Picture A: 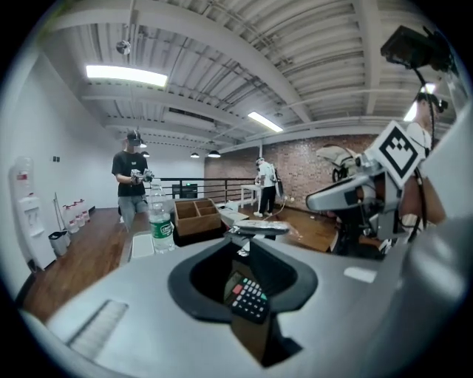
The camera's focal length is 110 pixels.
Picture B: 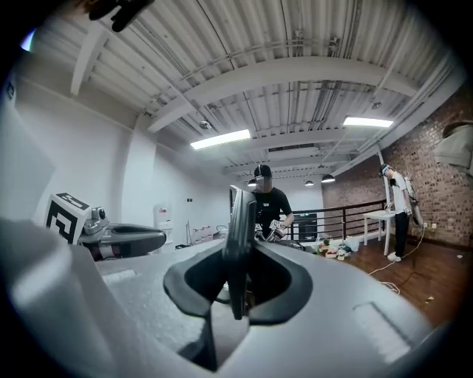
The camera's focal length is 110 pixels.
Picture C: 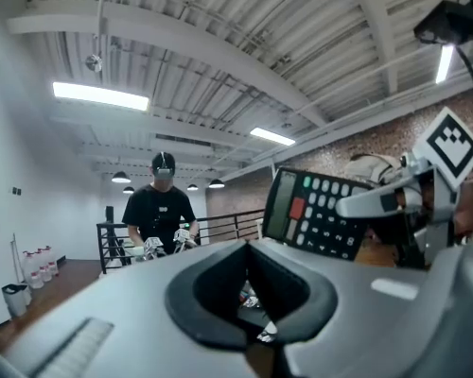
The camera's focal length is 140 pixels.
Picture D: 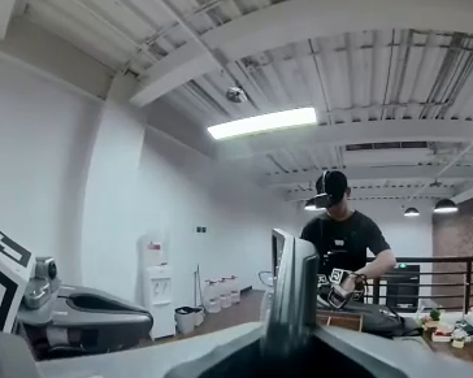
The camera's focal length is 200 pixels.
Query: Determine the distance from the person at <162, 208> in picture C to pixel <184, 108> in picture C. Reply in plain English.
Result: In the real scene, the person at <162, 208> in picture C and pixel <184, 108> in picture C are separated by 6.8 ft, point to point.
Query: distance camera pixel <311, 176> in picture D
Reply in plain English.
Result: Pixel <311, 176> in picture D is at a depth of 14.6 ft.
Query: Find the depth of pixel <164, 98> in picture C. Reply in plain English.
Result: Along the camera's viewing axis, pixel <164, 98> in picture C is 6.4 ft out.
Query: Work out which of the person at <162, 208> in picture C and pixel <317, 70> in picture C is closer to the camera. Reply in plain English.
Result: Of the person at <162, 208> in picture C and pixel <317, 70> in picture C, the shallower in depth is the person at <162, 208> in picture C.
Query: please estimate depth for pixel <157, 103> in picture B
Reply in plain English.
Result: The distance from the camera to pixel <157, 103> in picture B is 4.7 ft.
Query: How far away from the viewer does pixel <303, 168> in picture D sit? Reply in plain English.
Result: The camera sees pixel <303, 168> in picture D at a depth of 14.6 ft.
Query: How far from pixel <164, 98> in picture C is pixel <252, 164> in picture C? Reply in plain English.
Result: The direct distance between pixel <252, 164> in picture C and pixel <164, 98> in picture C works out to 11.6 ft.
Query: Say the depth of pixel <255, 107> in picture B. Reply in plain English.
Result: From where the picture was taken, pixel <255, 107> in picture B is about 5.9 ft away.
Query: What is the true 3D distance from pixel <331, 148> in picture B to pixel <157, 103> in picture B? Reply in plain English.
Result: The straight-line distance between pixel <331, 148> in picture B and pixel <157, 103> in picture B is 14.7 ft.
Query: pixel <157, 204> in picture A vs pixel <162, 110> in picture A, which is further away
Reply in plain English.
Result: Of pixel <157, 204> in picture A and pixel <162, 110> in picture A, the one farther from the camera is pixel <162, 110> in picture A.
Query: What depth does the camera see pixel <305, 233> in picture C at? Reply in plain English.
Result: The camera is separated from pixel <305, 233> in picture C by 0.6 ft.
